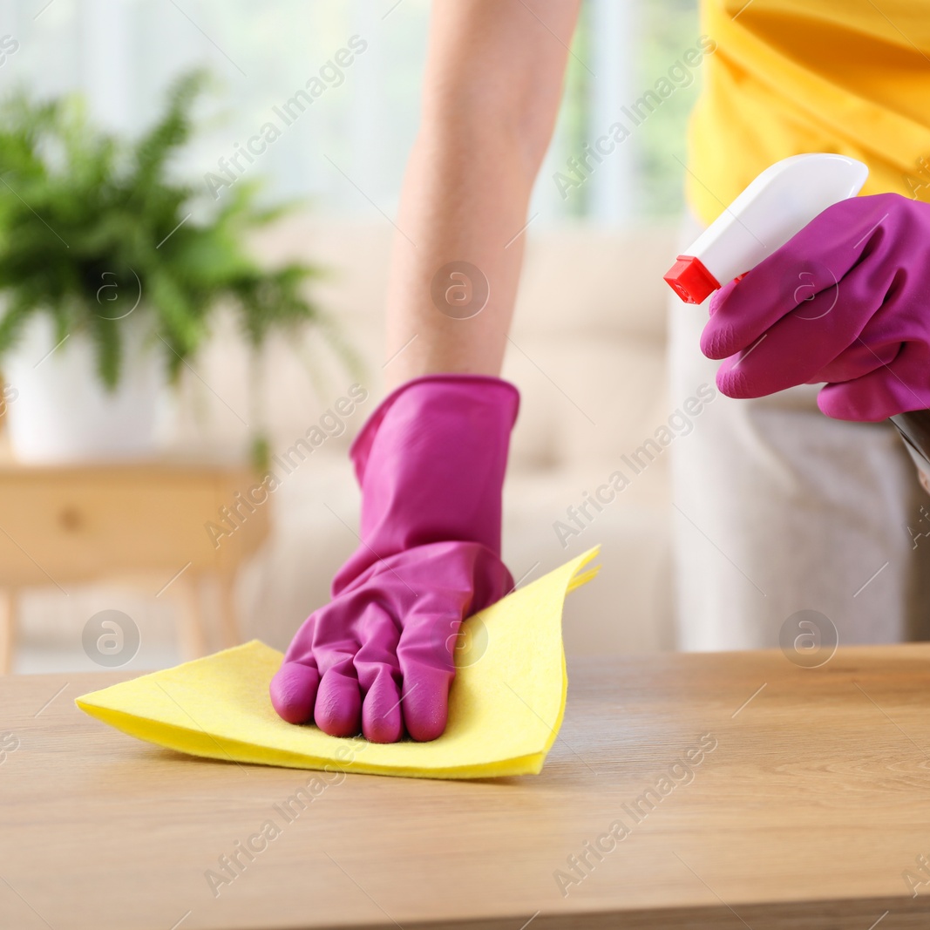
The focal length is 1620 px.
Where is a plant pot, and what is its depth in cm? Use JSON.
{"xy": [81, 399], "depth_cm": 161.2}
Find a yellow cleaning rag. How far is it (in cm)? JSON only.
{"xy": [467, 746], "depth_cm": 59.2}
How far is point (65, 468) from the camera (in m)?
1.598
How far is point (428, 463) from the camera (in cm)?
71.1
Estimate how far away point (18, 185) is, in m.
1.568
